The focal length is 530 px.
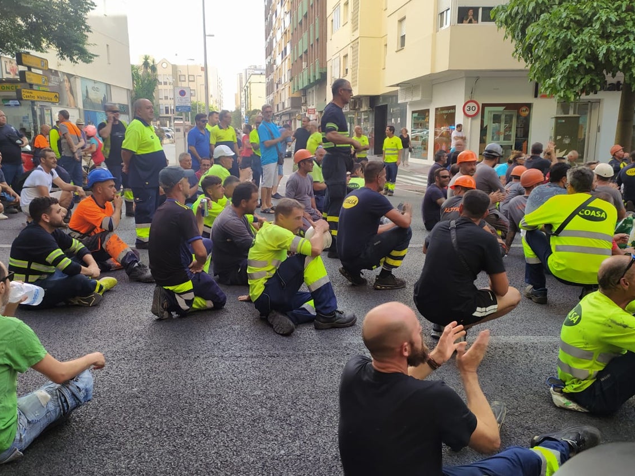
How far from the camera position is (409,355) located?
2.07 meters

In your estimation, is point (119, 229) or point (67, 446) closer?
point (67, 446)

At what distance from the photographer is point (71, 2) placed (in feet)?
68.8

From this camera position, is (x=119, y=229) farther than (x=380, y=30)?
No

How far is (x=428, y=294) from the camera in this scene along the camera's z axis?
161 inches

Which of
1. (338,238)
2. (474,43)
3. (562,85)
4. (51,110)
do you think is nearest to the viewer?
(338,238)

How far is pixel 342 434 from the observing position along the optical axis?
2.04 metres

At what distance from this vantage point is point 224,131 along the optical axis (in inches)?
477

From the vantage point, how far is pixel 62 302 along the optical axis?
5747 millimetres

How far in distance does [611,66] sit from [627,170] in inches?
210

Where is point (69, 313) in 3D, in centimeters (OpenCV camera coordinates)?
(-256, 78, 545)

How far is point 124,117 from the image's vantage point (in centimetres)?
4319

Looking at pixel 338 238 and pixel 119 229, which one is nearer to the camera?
pixel 338 238

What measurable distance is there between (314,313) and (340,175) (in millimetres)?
3111

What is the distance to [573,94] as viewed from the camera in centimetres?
1321

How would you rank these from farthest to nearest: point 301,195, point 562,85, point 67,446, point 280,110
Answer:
point 280,110
point 562,85
point 301,195
point 67,446

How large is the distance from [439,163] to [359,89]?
23839 mm

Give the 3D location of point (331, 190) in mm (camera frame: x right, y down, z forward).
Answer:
(212, -692, 7698)

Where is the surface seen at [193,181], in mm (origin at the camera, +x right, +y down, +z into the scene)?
(-2295, -1056, 9768)

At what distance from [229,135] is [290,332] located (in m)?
8.28

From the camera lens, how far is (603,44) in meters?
12.6

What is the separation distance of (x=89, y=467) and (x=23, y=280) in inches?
116

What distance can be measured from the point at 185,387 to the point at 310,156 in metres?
5.21
